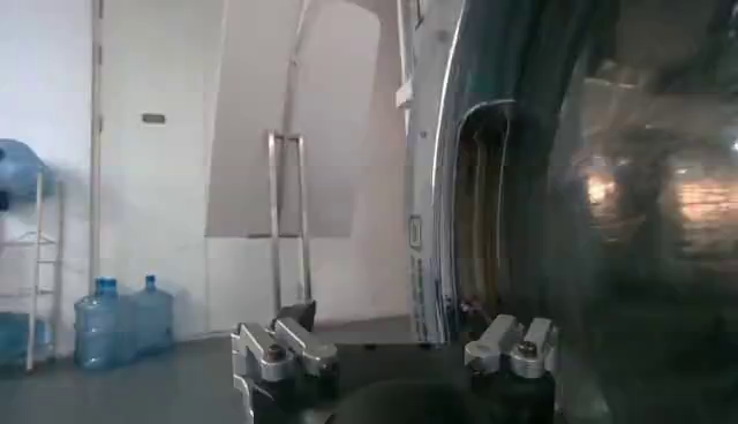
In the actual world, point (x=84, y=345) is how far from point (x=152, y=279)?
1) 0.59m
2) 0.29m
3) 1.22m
1)
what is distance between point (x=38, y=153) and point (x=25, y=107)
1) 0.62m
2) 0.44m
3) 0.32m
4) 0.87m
3)
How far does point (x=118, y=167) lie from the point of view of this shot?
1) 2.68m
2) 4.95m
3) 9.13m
1)
